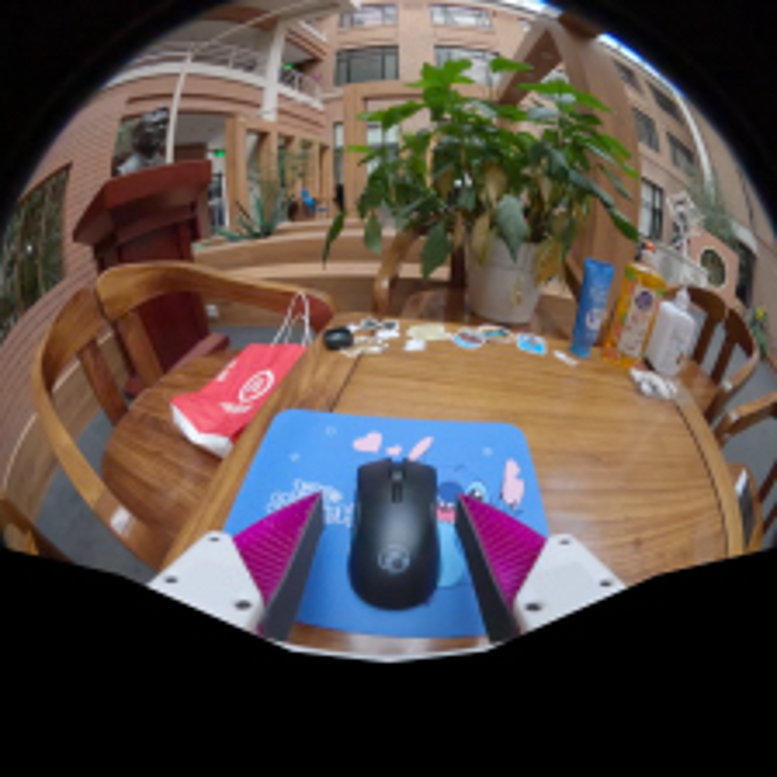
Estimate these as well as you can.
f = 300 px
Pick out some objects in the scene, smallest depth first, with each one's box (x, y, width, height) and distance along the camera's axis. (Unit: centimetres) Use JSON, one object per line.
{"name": "black computer mouse", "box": [347, 458, 94, 152], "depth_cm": 16.2}
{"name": "blue mouse pad", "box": [225, 409, 323, 229], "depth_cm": 27.1}
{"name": "blue tube", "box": [572, 257, 42, 100], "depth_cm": 34.7}
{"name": "orange bottle", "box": [600, 260, 66, 108], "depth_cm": 35.2}
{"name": "small black object", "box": [323, 326, 31, 24], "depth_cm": 41.7}
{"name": "wooden chair", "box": [97, 260, 236, 281], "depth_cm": 42.2}
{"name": "sticker", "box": [517, 333, 31, 21], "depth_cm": 44.6}
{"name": "sticker", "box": [451, 330, 35, 20], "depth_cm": 45.8}
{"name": "sticker", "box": [479, 326, 34, 17], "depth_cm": 47.2}
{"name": "sticker", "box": [409, 323, 42, 17], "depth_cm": 47.6}
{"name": "red paper bag", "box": [170, 343, 135, 115], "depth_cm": 48.7}

